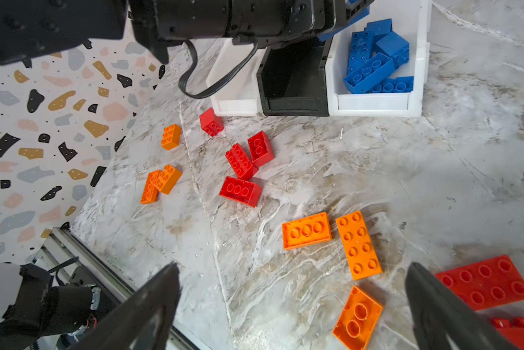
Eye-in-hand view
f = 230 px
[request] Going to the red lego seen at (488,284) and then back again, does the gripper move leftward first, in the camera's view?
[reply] no
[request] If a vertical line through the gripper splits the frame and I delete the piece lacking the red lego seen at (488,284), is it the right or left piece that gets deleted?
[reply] left
